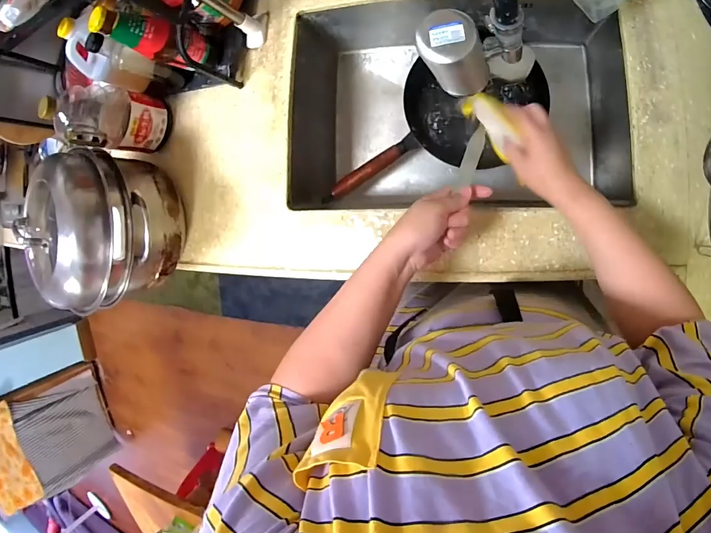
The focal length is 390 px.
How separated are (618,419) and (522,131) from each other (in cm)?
36.8

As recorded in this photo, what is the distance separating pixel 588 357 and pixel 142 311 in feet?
7.463

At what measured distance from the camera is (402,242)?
17.41 inches

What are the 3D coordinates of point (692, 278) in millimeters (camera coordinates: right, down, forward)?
(522, 39, 448)

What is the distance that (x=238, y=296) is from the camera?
1.672m

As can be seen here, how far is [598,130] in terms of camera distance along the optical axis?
62.2 centimetres

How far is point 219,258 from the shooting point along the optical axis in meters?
0.702

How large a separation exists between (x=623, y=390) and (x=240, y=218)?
24.34 inches

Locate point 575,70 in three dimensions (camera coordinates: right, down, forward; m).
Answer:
(0.445, -0.404, 0.640)

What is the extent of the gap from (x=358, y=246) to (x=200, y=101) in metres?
0.421

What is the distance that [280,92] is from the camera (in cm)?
61.5

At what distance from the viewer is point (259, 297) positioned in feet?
5.337

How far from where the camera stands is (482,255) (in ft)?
1.832

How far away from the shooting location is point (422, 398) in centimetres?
28.2

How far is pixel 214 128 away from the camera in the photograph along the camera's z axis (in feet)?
2.183

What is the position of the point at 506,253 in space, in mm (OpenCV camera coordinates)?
(221, -16, 546)

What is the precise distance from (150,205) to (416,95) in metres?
0.534
